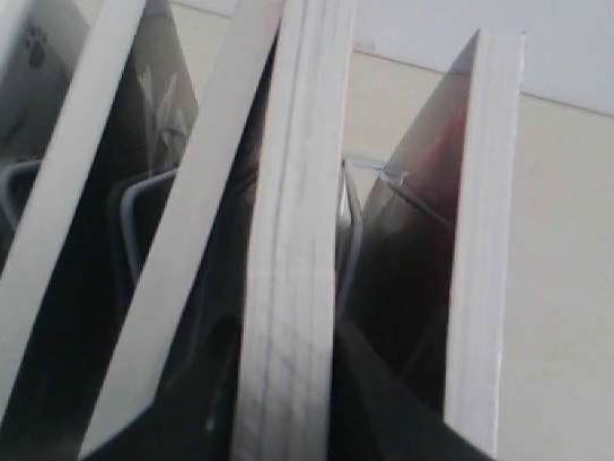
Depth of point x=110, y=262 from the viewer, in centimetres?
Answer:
Roughly 15.5 centimetres
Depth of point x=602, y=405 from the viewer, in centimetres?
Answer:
Roughly 32.3 centimetres
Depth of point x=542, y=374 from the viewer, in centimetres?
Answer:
Roughly 32.7 centimetres
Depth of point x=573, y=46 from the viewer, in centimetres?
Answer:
Roughly 31.8 centimetres
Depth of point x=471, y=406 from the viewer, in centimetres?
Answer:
Roughly 11.3 centimetres
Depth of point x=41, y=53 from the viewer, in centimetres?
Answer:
Roughly 16.3 centimetres
